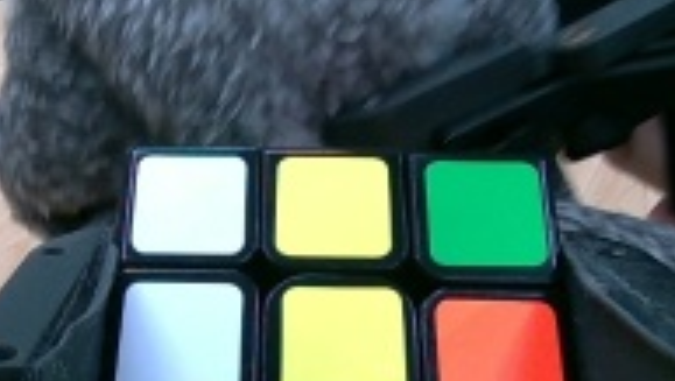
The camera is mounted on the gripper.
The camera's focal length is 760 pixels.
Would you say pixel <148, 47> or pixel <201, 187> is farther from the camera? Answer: Pixel <148, 47>.
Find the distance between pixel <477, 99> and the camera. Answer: Around 13.8cm.
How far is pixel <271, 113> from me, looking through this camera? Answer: Around 13.0cm.
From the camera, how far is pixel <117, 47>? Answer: Around 12.8cm.
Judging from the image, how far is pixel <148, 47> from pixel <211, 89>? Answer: Around 1.3cm.
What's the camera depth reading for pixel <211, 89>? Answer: Around 12.7cm.
